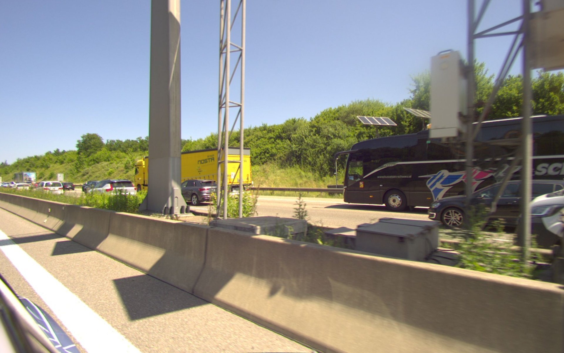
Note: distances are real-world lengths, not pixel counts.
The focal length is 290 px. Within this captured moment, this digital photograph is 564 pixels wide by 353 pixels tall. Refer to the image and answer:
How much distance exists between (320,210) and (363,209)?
2106 mm

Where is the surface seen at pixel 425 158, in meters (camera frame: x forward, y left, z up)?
(12.63, -6.35, 0.72)

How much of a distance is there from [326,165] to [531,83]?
89.3 feet

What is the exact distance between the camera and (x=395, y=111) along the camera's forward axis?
92.6ft

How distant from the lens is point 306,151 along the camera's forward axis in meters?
33.2

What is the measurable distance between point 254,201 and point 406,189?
987cm

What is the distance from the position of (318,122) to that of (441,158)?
23833 mm

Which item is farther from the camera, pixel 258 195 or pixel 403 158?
pixel 403 158

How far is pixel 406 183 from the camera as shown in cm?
1314

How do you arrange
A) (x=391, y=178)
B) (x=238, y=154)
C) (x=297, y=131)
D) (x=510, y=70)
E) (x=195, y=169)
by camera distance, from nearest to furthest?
(x=510, y=70)
(x=238, y=154)
(x=391, y=178)
(x=195, y=169)
(x=297, y=131)

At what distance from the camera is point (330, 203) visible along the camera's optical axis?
18.4 m

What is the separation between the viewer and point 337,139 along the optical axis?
2986cm

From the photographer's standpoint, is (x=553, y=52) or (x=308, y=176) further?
(x=308, y=176)

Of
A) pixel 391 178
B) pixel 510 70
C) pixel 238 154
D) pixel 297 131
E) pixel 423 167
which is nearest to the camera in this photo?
pixel 510 70

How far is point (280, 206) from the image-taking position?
1703 centimetres

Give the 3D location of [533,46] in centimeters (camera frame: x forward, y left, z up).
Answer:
(257, -225, 110)

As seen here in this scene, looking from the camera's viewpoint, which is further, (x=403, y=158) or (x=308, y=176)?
(x=308, y=176)

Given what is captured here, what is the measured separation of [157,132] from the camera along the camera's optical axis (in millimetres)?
6530

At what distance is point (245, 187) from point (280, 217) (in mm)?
6426

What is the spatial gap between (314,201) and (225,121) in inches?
616

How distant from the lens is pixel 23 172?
74.5m

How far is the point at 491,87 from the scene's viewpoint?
2659mm

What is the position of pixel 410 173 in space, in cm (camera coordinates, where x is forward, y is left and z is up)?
(1305, -592, 9)
